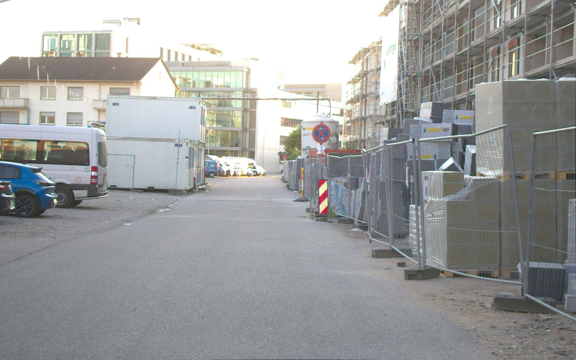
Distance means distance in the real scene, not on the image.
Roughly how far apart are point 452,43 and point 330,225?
23566mm

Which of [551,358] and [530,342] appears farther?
[530,342]

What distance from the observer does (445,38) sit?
57.7m

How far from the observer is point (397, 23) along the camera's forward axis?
6990cm

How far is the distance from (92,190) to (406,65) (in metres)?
36.0

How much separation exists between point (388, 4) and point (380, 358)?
229 ft

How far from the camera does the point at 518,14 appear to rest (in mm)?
40915

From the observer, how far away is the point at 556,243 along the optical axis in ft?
48.8

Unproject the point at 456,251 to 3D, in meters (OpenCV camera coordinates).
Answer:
(2.44, 1.08, 14.76)

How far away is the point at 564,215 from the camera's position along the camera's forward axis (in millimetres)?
14905

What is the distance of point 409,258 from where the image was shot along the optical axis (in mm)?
17606

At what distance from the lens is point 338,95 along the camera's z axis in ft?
244

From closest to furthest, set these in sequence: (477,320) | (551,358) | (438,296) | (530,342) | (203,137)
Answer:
(551,358), (530,342), (477,320), (438,296), (203,137)

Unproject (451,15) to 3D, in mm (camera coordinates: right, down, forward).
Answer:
(8890, -8613, 55282)

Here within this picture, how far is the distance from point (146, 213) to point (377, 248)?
1338 centimetres

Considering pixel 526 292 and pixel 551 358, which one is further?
pixel 526 292

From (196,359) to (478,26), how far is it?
43813mm

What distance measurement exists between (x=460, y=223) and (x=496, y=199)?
0.63m

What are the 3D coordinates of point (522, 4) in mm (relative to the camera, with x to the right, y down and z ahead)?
(9253, -6680, 40184)

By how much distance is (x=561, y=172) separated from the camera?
14.9m

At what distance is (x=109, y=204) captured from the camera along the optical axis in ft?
116

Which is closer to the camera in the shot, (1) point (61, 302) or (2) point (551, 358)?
(2) point (551, 358)

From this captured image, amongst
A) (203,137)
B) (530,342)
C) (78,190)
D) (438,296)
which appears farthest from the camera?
(203,137)
